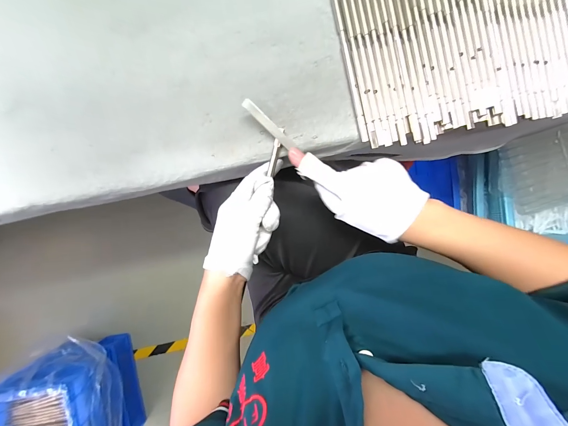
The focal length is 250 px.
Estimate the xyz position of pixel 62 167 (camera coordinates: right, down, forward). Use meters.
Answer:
(-0.252, -0.051, 0.283)

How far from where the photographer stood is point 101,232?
122.5 cm

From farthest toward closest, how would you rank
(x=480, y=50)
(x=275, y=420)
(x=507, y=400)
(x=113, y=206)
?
(x=113, y=206)
(x=480, y=50)
(x=275, y=420)
(x=507, y=400)

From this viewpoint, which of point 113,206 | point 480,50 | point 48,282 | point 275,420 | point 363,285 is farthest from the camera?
point 113,206

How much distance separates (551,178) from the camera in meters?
0.557

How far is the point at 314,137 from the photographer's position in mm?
277

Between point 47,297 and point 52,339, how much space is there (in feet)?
0.634

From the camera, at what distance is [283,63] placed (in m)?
0.275

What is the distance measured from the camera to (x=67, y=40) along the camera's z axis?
0.903ft

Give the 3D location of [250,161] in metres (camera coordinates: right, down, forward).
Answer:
(-0.037, -0.058, 0.279)

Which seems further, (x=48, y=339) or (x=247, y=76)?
(x=48, y=339)

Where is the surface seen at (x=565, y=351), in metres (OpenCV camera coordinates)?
(0.166, 0.081, 0.147)

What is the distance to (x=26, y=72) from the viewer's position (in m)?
0.275

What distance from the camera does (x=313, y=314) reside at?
0.737 ft

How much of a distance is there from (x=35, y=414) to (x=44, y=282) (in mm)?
508

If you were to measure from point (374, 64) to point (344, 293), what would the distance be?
242 millimetres

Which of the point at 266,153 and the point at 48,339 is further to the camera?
the point at 48,339

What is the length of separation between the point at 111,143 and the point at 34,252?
109.6 cm

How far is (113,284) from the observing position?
1292 mm

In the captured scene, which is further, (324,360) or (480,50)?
(480,50)

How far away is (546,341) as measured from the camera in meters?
0.154

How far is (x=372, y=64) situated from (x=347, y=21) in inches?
2.11

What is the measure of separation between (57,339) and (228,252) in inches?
53.79
